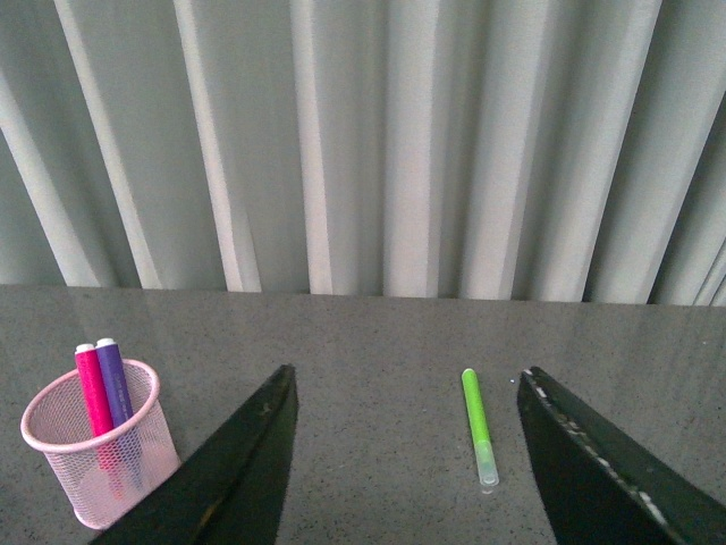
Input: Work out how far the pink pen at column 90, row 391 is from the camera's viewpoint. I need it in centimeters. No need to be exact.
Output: 34
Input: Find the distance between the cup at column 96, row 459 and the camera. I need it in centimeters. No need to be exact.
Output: 30
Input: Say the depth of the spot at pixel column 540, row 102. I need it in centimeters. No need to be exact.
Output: 51
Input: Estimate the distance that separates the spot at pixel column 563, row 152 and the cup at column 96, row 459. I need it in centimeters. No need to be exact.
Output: 58
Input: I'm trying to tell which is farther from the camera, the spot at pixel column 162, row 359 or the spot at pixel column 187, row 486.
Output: spot at pixel column 162, row 359
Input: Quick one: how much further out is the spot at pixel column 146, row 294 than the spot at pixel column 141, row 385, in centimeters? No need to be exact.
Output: 30
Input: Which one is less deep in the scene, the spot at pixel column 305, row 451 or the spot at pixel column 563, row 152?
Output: spot at pixel column 305, row 451
